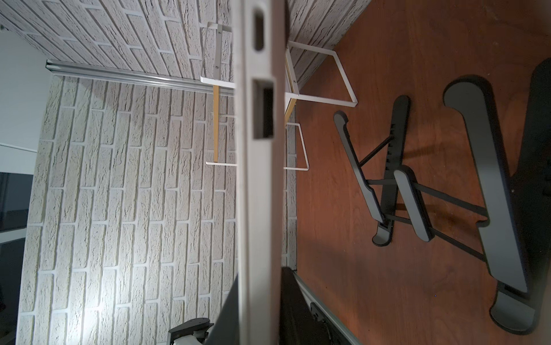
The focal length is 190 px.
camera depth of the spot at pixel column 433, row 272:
11 in
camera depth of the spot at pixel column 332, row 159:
23 in
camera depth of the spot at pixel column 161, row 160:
30 in
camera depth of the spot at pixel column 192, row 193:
31 in
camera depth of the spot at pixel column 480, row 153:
7 in
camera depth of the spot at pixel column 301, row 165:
31 in
